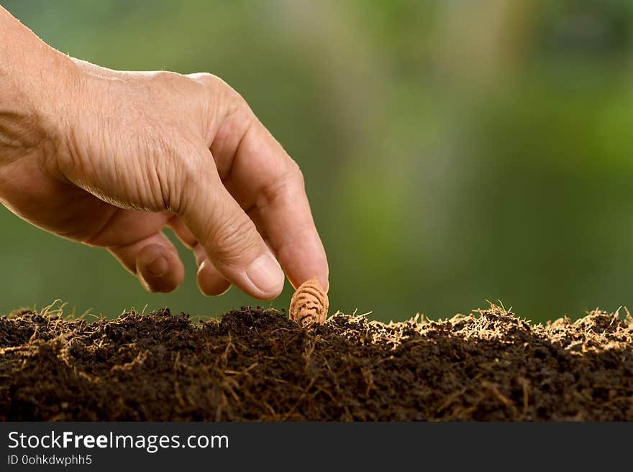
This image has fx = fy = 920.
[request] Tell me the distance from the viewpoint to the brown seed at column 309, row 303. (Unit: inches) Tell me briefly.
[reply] Its depth is about 14.4 in.
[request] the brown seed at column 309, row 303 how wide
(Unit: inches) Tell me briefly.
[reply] My estimate is 0.6 in.
